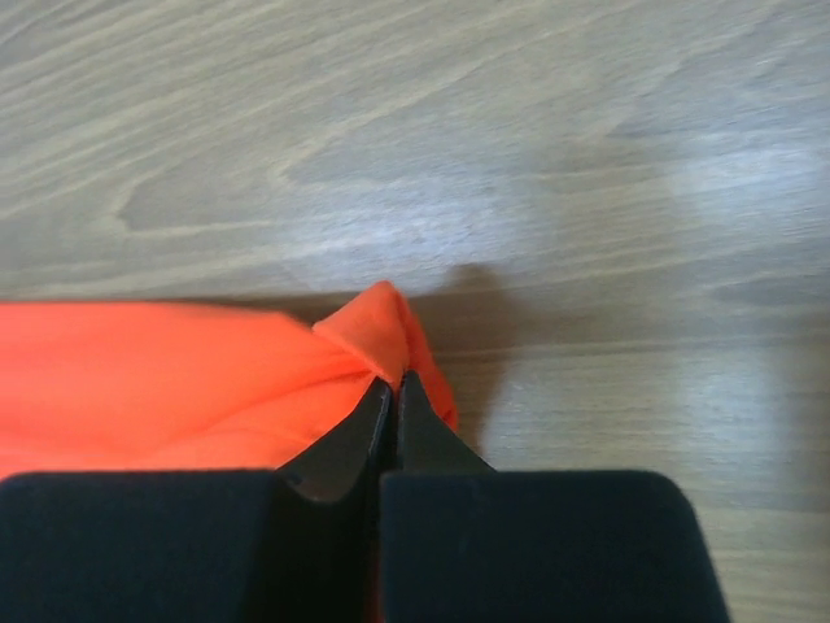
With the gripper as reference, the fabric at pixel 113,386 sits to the left.
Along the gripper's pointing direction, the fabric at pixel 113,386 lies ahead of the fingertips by 6.2 centimetres.
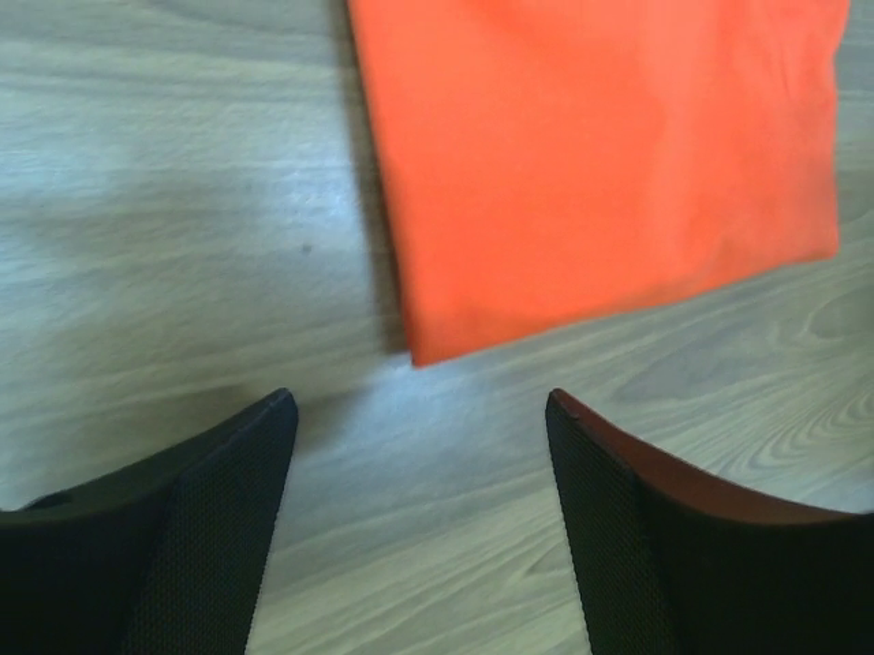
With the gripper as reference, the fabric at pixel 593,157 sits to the right.
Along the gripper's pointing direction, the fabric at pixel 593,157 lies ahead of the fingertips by 10.0 centimetres.
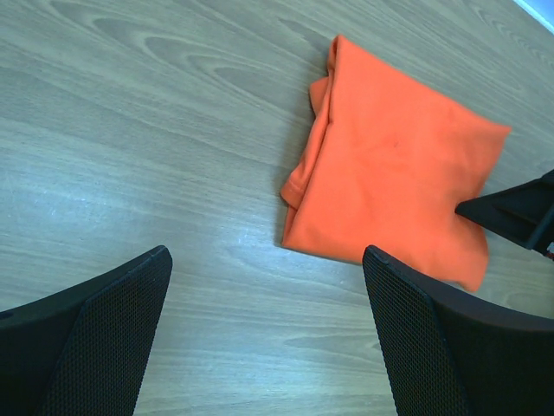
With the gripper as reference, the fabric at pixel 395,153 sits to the right.
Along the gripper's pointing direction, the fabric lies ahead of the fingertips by 17.5 centimetres.
